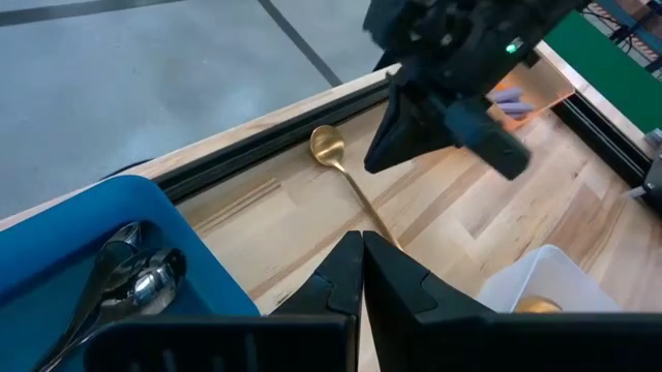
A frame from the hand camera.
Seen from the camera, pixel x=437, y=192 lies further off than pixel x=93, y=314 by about 16.7 centimetres.
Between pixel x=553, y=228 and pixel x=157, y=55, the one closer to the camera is pixel x=553, y=228.
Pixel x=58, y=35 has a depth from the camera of 128.9 centimetres.
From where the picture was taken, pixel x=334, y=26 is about 195.5 centimetres away.
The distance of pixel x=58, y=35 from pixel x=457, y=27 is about 165.3 centimetres.
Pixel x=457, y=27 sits 20.6 centimetres from the camera.
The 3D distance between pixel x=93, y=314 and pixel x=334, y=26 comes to 204.2 centimetres.
